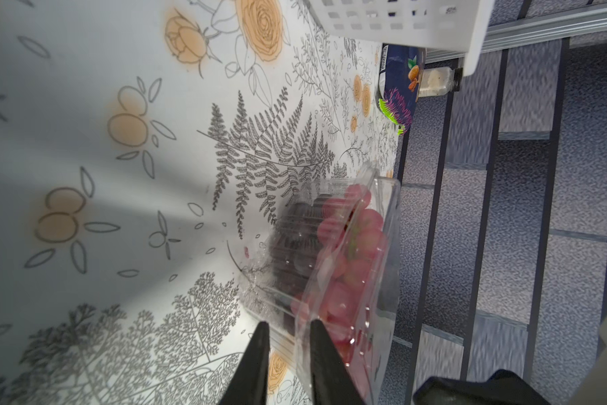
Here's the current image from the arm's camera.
[INFO] L/R of the leaf at (223, 19) w.r.t. gripper: Left.
[INFO] fingertip advance needed to reach the leaf at (223, 19): 7 cm.
